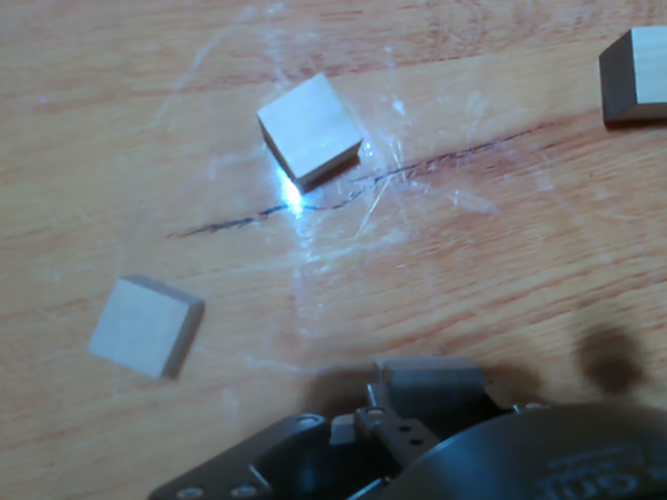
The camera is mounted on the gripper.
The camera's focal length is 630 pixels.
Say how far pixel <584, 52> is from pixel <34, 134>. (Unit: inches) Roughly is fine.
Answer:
Around 9 in
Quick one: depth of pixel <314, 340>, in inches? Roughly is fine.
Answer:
Around 10 in
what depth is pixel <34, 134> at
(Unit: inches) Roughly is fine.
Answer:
Around 10 in
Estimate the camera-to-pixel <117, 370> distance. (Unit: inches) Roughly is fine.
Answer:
Around 10 in
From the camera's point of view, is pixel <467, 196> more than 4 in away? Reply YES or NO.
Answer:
YES
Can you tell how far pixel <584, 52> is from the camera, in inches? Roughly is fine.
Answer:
Around 11 in
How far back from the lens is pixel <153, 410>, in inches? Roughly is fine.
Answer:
Around 10 in
